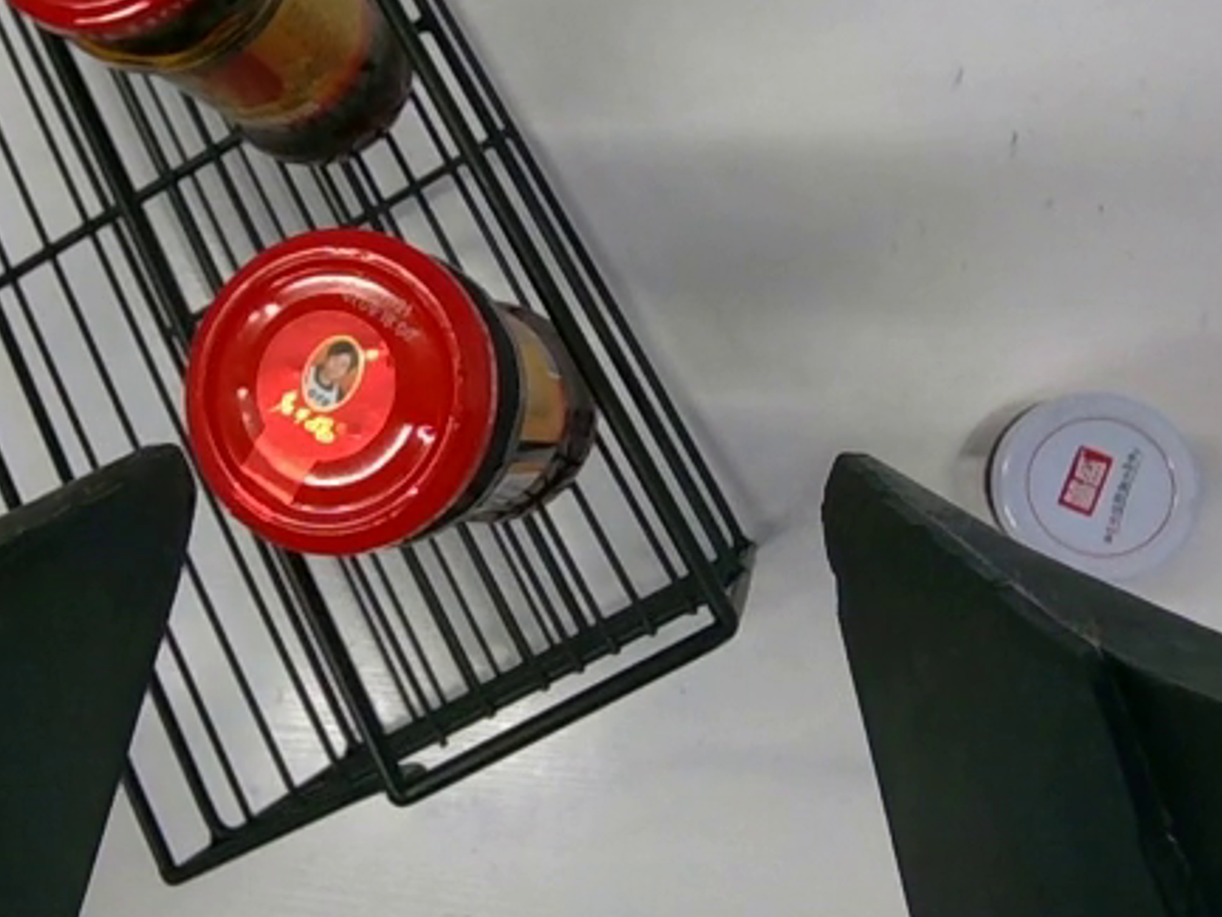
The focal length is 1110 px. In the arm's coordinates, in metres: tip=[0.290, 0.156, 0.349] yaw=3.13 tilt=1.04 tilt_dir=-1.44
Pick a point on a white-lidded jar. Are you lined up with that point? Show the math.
White-lidded jar: at (1093, 483)
Where the gripper would land if lowered straight down: (724, 495)
Gap right in the image ~ 0.126 m
Gap up in the image ~ 0.003 m
Image right, in the arm's axes = (cos(yaw), sin(yaw)) = (cos(3.13), sin(3.13)) = (-1.000, 0.012)
Image up, in the arm's axes = (-sin(yaw), cos(yaw)) = (-0.012, -1.000)
Move = gap right * image right + gap up * image up = 0.126 * (-1.000, 0.012) + 0.003 * (-0.012, -1.000) = (-0.126, -0.001) m
Target = tip + move = (0.290, 0.156) + (-0.126, -0.001) = (0.164, 0.155) m
Length of the move = sqrt((-0.126)**2 + (-0.001)**2) = 0.126 m
Lined up (within 0.02 m)? 0.126 >= 0.02, so no
